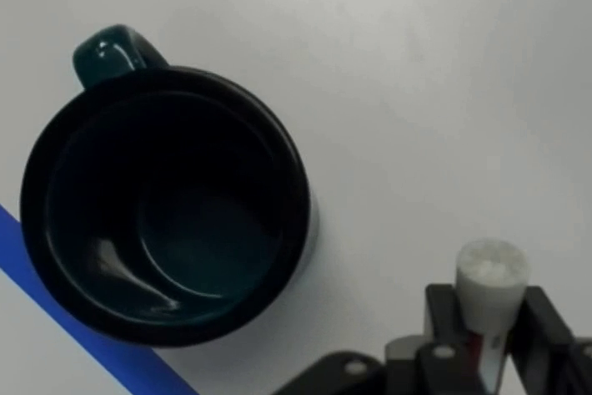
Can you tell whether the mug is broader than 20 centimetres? no
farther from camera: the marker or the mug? the mug
